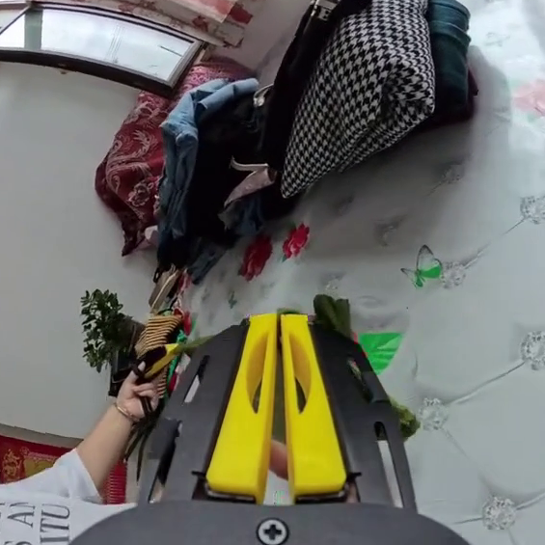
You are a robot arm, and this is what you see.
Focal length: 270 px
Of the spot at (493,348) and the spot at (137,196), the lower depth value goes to the spot at (493,348).
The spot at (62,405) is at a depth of 1.27 metres.
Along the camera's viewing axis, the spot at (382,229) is 0.37 metres out.
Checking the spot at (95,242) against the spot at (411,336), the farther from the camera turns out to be the spot at (95,242).
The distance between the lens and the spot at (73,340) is 1.38 metres.
